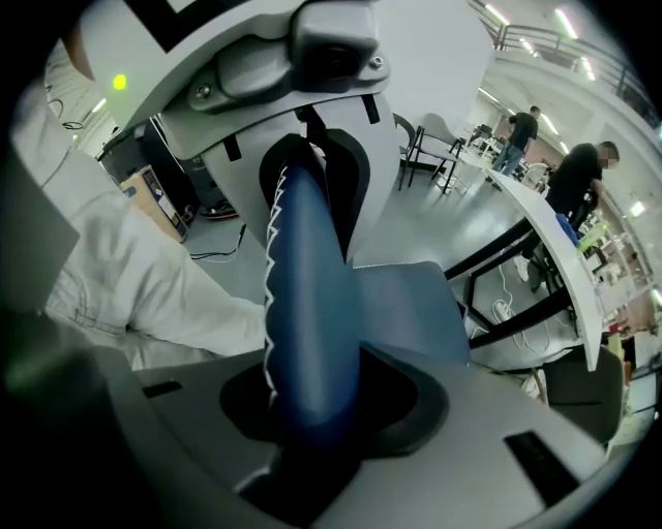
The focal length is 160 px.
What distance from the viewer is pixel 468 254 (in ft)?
3.891

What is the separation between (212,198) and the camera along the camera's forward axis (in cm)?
99.7

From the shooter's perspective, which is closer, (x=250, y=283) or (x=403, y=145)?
(x=250, y=283)

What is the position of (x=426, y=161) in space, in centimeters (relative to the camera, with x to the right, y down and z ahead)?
(127.0, -141.9, 174.1)

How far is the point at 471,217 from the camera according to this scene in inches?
56.70

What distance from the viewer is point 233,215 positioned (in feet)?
3.682

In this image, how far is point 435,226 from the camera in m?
1.315

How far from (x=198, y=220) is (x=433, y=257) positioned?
2.109m

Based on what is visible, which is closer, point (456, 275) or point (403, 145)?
point (456, 275)

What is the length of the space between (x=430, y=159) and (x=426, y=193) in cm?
71.1

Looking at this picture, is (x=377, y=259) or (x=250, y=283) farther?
(x=377, y=259)

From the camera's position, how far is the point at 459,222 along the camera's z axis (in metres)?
1.377

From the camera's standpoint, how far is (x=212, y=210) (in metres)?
1.063

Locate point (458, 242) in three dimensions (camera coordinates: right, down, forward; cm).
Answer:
(117.4, -21.2, 124.5)

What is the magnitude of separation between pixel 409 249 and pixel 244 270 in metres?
1.231

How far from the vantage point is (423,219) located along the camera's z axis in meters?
1.347

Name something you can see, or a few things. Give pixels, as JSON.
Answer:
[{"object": "backrest", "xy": [309, 309]}]

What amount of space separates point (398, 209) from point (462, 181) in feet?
4.188
